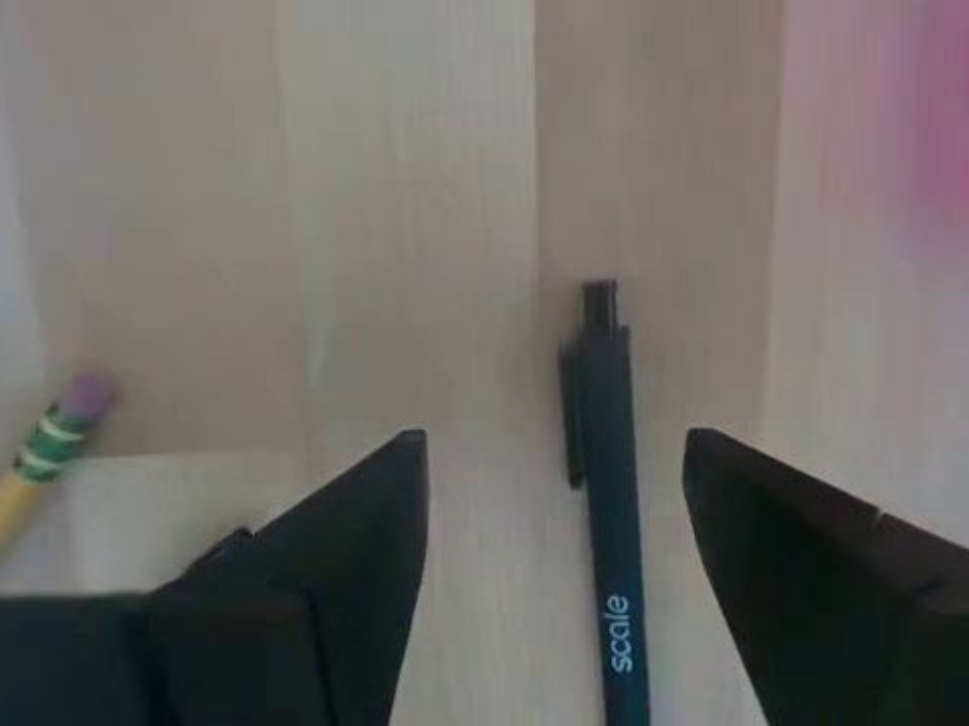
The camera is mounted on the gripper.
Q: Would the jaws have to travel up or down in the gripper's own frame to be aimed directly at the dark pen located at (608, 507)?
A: down
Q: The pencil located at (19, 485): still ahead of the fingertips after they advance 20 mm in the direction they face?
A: No.
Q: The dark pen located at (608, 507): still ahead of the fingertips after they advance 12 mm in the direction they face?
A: Yes.
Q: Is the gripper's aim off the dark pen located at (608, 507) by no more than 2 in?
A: Yes.
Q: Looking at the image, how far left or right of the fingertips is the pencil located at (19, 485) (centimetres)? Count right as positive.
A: -10
